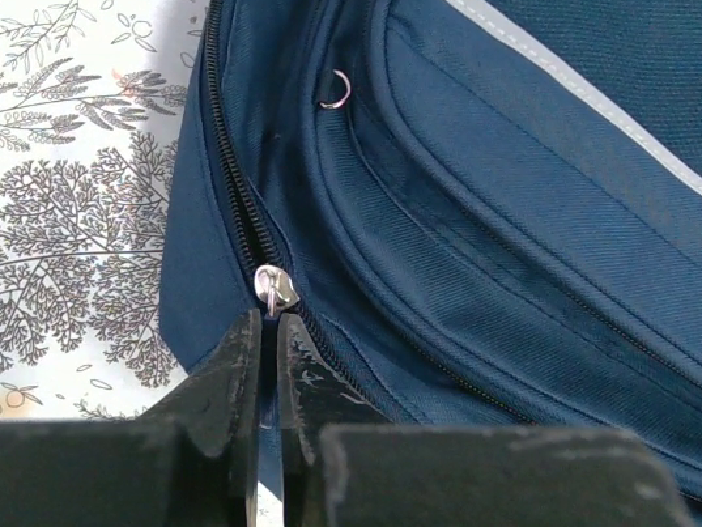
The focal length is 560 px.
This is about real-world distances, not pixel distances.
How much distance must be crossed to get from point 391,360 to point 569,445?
0.496 feet

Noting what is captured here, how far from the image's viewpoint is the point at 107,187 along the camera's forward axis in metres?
0.226

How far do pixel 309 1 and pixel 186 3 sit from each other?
87 mm

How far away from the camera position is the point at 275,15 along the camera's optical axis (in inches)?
7.38

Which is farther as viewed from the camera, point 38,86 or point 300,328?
point 38,86

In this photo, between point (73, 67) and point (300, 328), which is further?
point (73, 67)

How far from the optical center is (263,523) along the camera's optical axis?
0.234 m

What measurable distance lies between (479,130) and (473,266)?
41 millimetres

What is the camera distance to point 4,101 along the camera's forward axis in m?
0.213

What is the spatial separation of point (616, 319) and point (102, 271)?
18.9 cm

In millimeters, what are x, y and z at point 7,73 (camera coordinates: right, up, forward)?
(-142, 79, 214)

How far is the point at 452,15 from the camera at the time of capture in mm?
173

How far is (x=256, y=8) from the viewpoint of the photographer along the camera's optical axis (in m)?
0.186

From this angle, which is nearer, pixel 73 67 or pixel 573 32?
pixel 573 32

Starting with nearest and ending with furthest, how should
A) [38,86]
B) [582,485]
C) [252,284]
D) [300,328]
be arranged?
1. [582,485]
2. [300,328]
3. [252,284]
4. [38,86]

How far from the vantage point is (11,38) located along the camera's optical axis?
8.48 inches

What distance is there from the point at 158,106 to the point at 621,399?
0.684 feet

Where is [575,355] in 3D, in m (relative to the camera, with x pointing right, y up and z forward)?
(0.071, -0.029, 0.190)

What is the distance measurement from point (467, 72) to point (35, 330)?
0.186m

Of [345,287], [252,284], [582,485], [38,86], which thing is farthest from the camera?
[38,86]

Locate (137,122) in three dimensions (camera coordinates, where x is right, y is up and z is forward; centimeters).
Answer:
(-9.2, 6.1, 23.2)

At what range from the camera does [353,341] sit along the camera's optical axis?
0.590 feet

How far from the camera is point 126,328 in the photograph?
0.737 ft
